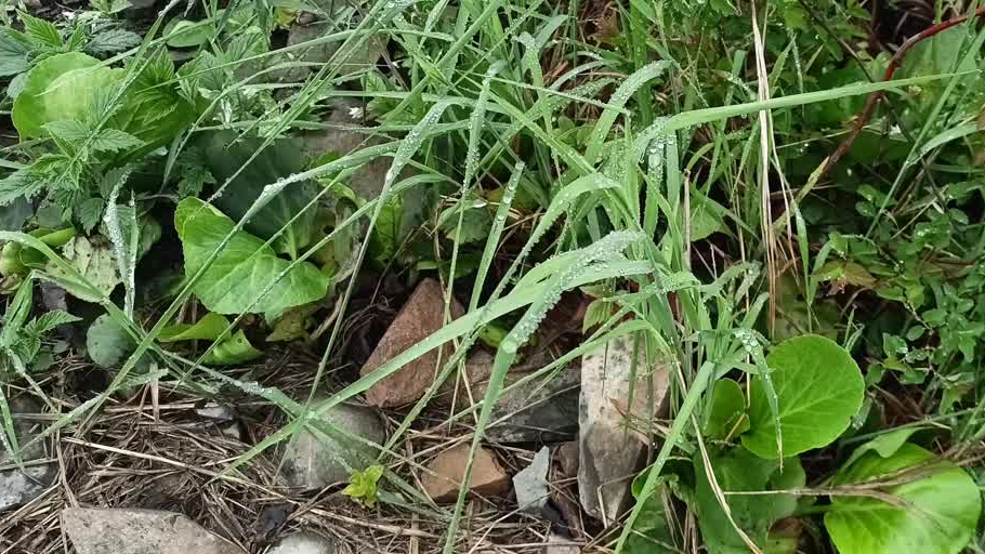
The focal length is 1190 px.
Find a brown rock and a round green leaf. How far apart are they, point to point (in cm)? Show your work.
Brown rock: at (139, 532), depth: about 94.8 cm
Round green leaf: at (239, 266), depth: about 99.3 cm
Offset across the image: about 21.7 cm
Depth offset = 99.3 - 94.8 = 4.5 cm
Total distance = sqrt(offset across the image^2 + depth offset^2) = sqrt(21.7^2 + 4.5^2) = 22.2 cm
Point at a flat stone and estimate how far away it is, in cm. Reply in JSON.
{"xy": [617, 422], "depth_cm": 97.6}
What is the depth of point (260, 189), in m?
1.059
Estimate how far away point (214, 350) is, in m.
1.027
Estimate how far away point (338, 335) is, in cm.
107.5
